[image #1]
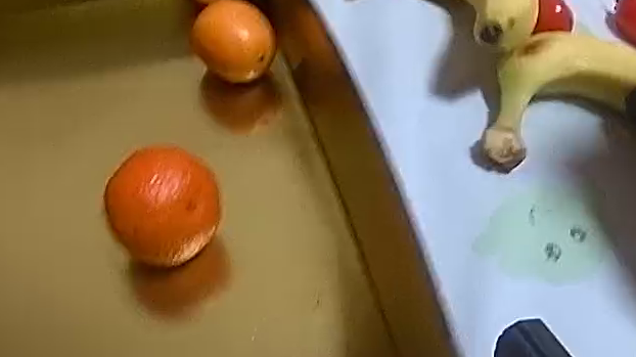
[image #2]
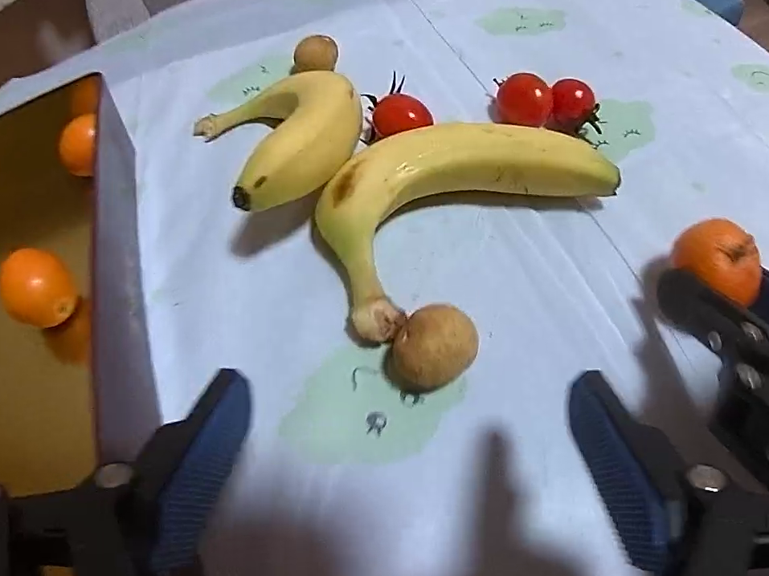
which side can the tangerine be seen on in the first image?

left

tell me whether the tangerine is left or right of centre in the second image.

right

